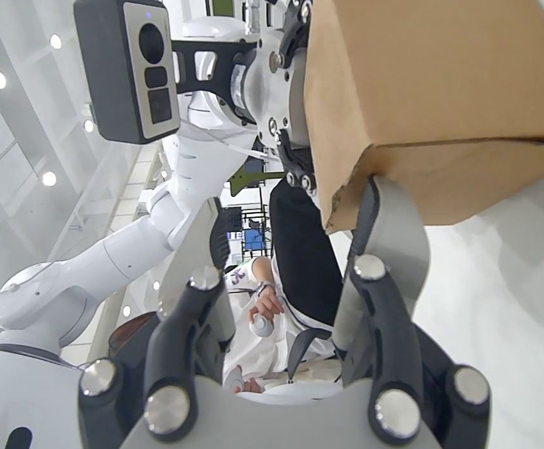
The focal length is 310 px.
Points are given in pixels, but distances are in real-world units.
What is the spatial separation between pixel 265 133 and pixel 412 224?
141 millimetres

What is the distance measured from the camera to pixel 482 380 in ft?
0.212

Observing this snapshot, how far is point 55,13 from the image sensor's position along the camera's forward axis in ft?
14.813

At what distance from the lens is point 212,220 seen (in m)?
0.111

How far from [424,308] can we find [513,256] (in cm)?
10.2

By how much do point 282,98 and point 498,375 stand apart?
0.188m

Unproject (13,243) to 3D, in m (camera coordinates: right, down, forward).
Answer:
(-3.588, 0.264, 4.378)

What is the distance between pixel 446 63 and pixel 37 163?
19.641ft

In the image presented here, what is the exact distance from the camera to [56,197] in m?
5.046

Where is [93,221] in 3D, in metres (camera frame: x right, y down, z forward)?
(-3.166, -0.078, 5.597)

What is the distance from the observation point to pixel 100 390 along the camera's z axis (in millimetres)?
68

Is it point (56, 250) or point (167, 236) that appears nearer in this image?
point (167, 236)

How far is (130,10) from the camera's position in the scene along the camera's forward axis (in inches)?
5.00

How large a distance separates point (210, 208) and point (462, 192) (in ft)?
0.325

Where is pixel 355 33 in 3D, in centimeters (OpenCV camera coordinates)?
(2.7, -6.2, 9.0)

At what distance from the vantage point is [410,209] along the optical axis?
89 millimetres

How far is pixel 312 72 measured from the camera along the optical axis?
129 millimetres

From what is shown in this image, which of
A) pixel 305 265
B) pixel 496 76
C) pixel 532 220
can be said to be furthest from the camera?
pixel 305 265

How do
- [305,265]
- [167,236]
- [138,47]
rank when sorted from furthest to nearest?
[305,265] > [167,236] > [138,47]

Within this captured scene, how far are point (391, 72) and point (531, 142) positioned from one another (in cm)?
4.7

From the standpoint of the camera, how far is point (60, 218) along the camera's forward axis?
509.3 centimetres

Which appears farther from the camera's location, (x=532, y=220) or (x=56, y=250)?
(x=56, y=250)
